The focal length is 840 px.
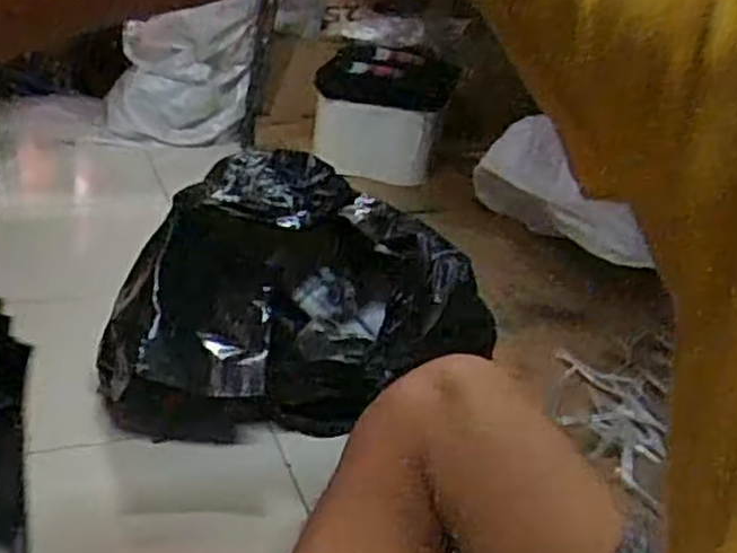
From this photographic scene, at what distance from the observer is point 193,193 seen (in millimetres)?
996

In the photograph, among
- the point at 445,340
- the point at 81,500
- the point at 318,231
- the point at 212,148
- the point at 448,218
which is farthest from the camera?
the point at 212,148

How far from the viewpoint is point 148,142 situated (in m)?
1.62

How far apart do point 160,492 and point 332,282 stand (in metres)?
0.34

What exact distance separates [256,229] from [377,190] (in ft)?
2.19

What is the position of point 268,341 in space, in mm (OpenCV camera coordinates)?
(-99, 64, 828)

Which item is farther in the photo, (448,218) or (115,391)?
(448,218)

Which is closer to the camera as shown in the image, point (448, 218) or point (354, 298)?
point (354, 298)

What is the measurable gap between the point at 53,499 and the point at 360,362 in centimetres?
31.1

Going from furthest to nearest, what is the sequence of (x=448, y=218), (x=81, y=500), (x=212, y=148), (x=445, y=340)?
(x=212, y=148)
(x=448, y=218)
(x=445, y=340)
(x=81, y=500)

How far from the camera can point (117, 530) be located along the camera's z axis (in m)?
0.78

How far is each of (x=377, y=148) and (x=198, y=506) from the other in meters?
0.97

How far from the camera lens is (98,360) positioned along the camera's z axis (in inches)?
34.93

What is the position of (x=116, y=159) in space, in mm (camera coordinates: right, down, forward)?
(-486, -226, 1620)

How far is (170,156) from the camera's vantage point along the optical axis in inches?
64.95

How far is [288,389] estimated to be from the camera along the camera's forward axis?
857mm

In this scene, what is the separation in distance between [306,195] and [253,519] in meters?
0.39

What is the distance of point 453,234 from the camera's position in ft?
4.88

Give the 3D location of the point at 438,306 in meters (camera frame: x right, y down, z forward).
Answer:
(0.075, 0.032, 0.904)

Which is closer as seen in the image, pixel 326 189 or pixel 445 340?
pixel 445 340

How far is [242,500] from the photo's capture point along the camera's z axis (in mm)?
808

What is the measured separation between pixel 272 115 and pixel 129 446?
0.96 meters

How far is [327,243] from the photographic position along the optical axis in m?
1.01
